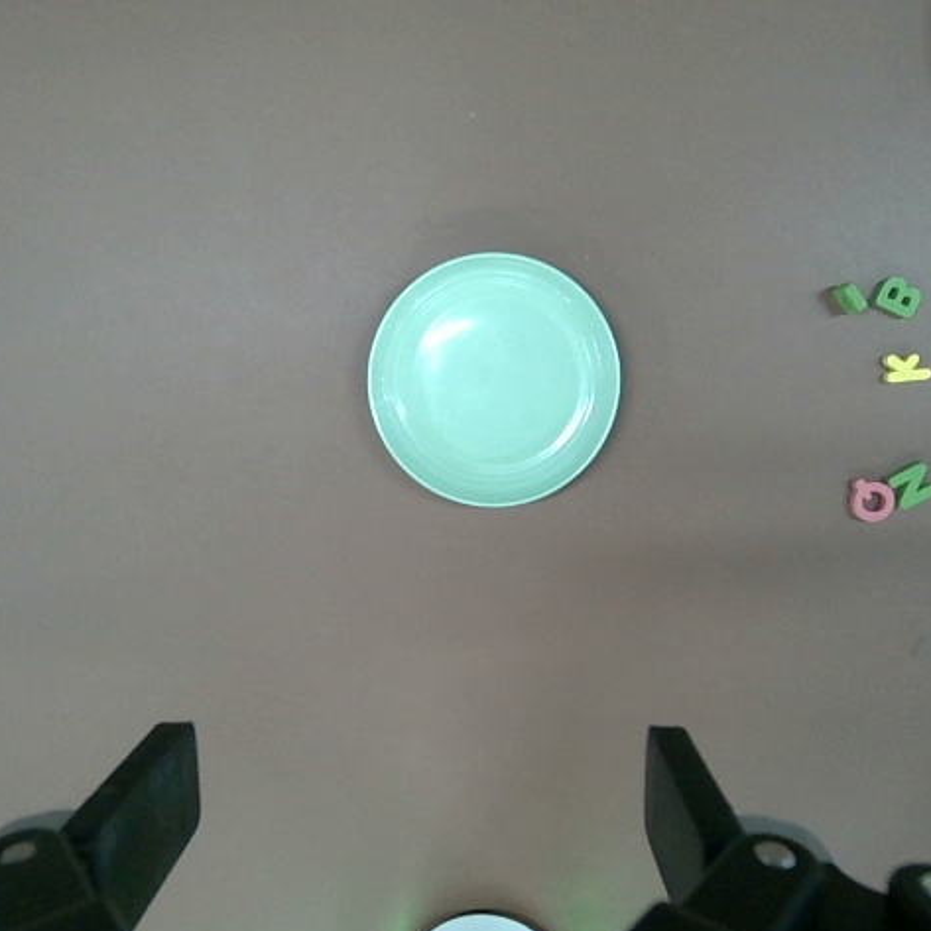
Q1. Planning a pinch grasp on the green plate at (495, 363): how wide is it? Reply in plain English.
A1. About 19.8 cm across.

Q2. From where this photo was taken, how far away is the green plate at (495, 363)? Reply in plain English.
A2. Estimated at 62.1 cm.

